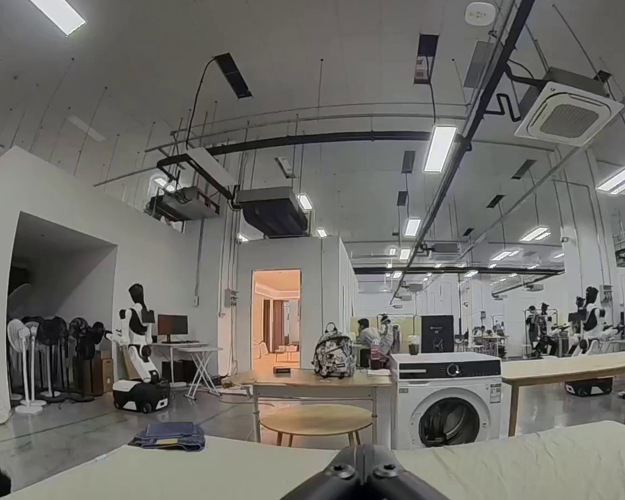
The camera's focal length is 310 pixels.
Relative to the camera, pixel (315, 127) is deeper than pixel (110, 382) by 2.36 metres.
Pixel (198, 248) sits 6.68 metres from the camera.
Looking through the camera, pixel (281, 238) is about 7.25 metres away.
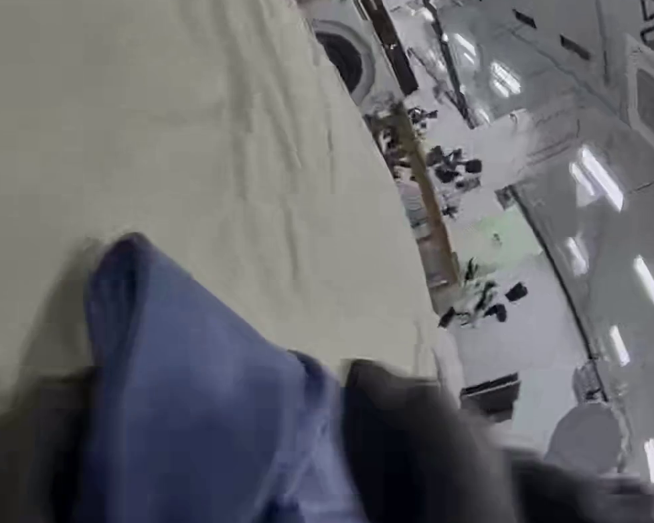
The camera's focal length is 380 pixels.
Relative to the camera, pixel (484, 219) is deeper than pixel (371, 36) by 4.51 metres.
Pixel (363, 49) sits 1.48 metres from the camera.
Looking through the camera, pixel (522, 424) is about 7.01 metres away.
